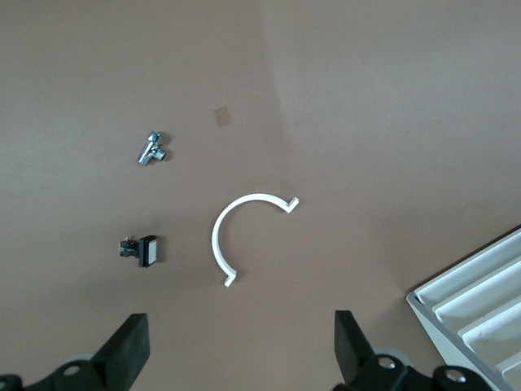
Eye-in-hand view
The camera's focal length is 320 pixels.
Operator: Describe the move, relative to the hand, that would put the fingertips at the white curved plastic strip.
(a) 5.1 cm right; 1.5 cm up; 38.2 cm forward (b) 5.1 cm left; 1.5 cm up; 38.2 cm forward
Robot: a
